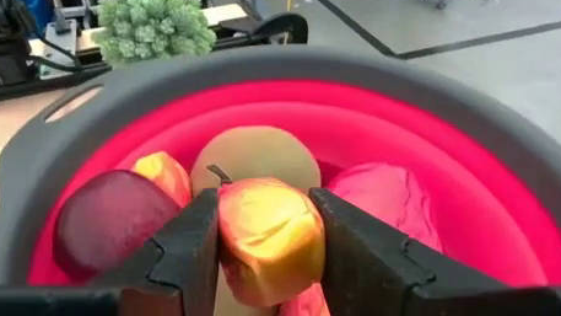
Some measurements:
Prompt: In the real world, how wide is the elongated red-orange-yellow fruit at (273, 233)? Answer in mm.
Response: 23 mm

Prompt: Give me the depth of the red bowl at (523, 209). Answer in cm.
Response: 14.5 cm

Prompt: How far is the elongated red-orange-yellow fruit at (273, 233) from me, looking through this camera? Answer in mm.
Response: 88 mm

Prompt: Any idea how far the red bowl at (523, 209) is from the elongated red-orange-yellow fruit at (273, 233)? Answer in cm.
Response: 11.5 cm

